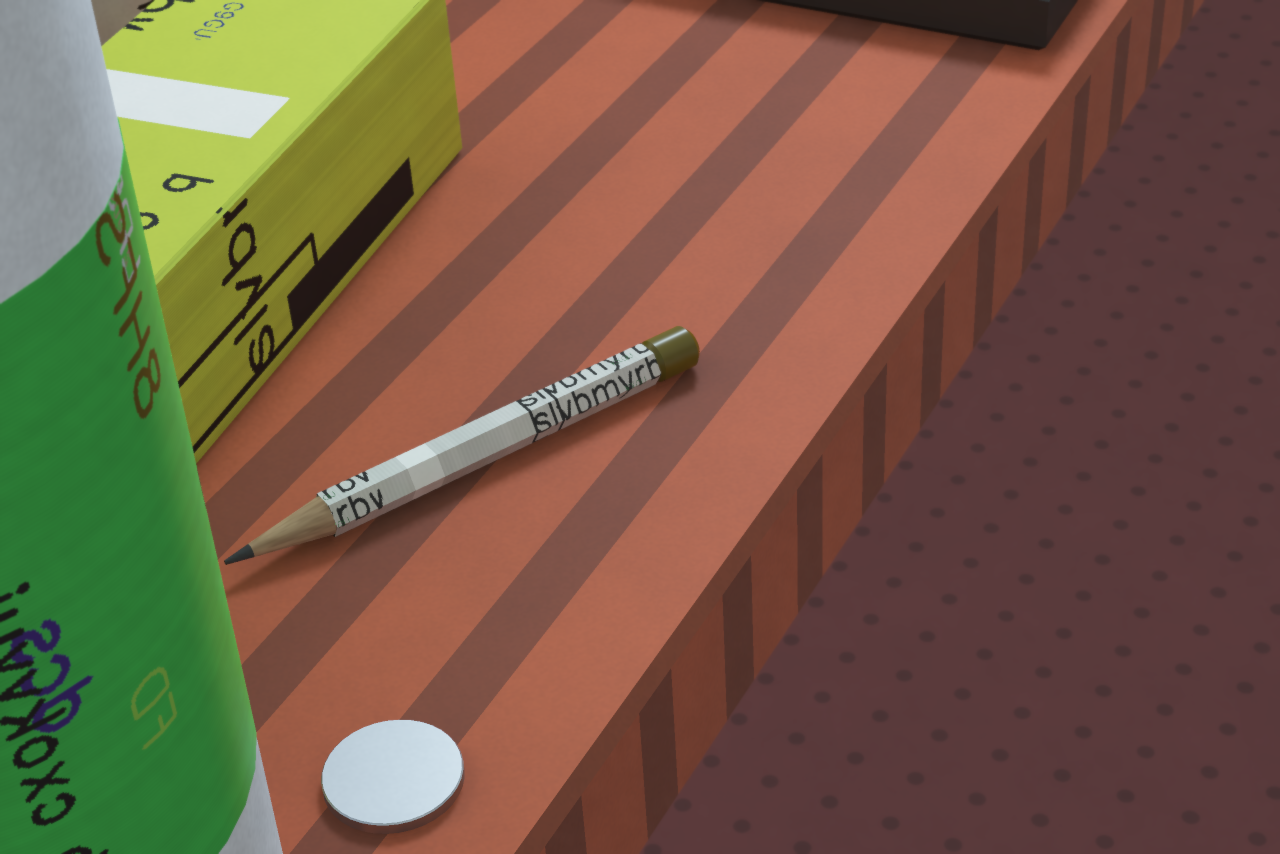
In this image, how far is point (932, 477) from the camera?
171.7 cm

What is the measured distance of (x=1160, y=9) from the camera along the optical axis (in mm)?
471

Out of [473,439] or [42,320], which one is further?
[473,439]

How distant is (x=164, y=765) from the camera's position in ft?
0.70

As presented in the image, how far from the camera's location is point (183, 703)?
21.5 centimetres

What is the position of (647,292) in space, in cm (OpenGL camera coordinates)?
(0.1, 2.3, -37.6)

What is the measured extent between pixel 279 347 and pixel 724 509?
0.08m

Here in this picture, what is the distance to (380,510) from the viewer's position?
0.33m

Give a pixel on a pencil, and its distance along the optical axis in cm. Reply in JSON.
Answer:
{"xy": [480, 442], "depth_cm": 33.6}

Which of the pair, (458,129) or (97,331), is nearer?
(97,331)

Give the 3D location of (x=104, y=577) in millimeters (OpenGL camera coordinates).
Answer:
(-49, -14, -198)

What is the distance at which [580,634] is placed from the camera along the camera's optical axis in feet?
1.01

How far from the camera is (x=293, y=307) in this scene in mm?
364

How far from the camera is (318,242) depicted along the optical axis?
1.207 feet

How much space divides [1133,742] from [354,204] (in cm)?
120.0

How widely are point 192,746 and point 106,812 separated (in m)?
0.01

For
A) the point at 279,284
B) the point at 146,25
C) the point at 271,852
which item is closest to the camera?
the point at 271,852
